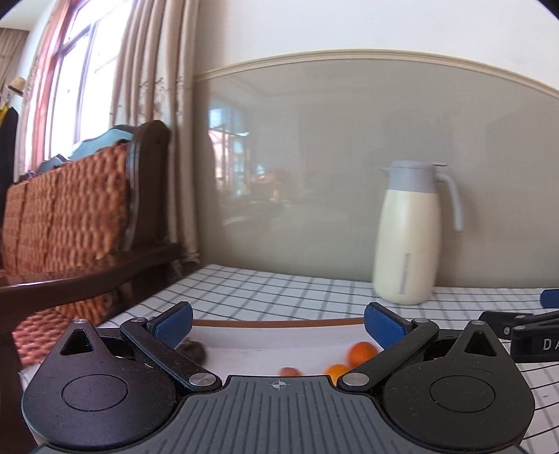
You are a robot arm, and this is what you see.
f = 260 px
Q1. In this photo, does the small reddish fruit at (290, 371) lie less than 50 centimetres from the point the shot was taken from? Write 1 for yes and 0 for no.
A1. 1

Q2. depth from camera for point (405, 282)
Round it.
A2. Roughly 45 centimetres.

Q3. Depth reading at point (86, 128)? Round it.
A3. Roughly 103 centimetres.

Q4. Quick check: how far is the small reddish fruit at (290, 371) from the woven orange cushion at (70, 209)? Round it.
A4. Roughly 83 centimetres.

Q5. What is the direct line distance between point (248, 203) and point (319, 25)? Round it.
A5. Roughly 55 centimetres.

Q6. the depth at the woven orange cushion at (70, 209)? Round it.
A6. Roughly 65 centimetres.

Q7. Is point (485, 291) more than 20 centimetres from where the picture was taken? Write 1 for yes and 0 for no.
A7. 1

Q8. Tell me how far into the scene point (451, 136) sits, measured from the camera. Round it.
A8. Roughly 49 centimetres.

